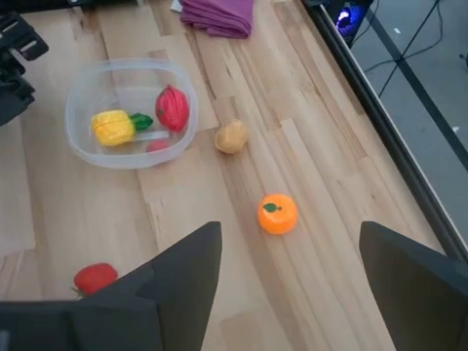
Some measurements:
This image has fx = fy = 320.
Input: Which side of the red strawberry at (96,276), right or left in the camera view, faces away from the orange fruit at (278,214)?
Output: left
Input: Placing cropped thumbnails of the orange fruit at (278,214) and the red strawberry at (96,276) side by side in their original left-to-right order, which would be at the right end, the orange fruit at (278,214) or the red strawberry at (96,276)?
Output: the orange fruit
